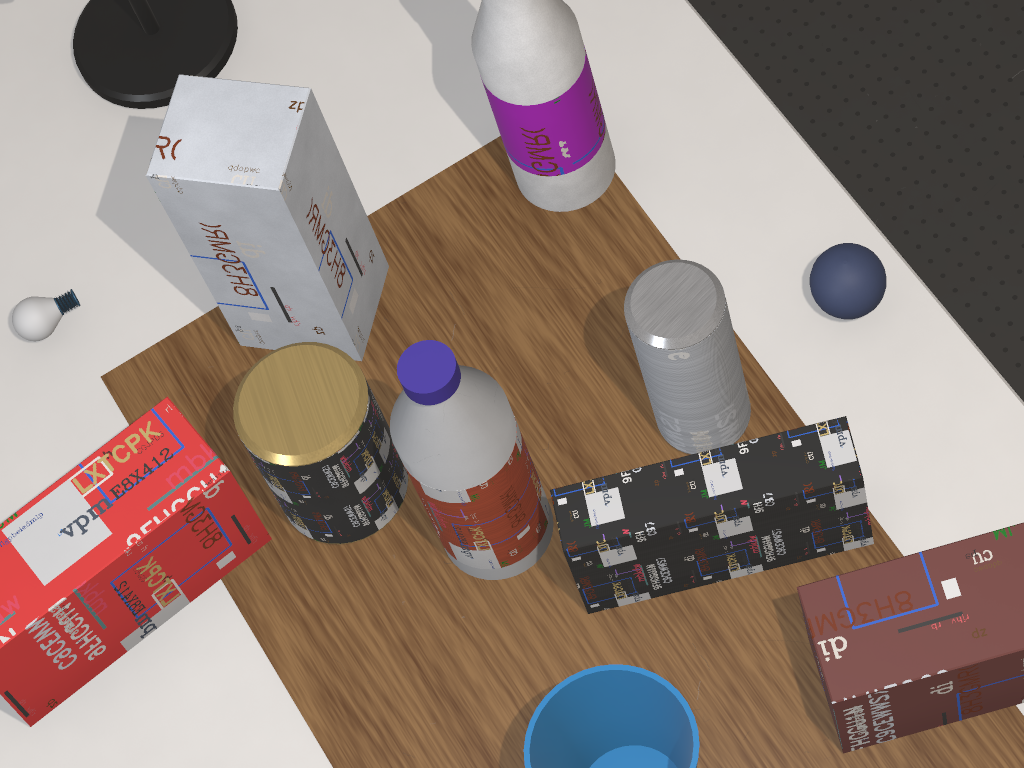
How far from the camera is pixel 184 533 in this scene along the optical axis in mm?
1536

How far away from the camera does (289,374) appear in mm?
1519

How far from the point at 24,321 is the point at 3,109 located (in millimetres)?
173

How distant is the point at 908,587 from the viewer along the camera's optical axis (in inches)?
56.65

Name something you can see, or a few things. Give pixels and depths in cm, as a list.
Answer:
- can [688, 355]: 146.9 cm

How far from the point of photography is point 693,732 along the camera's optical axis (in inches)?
55.87

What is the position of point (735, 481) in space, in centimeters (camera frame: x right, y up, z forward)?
(11.6, -5.0, 147.1)

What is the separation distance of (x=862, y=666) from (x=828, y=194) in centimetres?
33.1

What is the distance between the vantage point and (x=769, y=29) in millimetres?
2479

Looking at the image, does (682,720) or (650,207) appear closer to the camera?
(682,720)

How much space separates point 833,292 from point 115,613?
1.415 ft

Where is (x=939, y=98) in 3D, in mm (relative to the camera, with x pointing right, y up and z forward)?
(363, 243, 2416)

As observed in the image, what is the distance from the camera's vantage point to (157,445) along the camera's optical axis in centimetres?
153.6

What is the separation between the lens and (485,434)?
1.440 m

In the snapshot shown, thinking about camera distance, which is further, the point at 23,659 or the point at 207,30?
the point at 207,30

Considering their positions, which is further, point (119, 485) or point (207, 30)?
point (207, 30)

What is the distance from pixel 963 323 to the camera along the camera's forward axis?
2.314 metres

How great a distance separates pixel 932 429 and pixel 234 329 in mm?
404
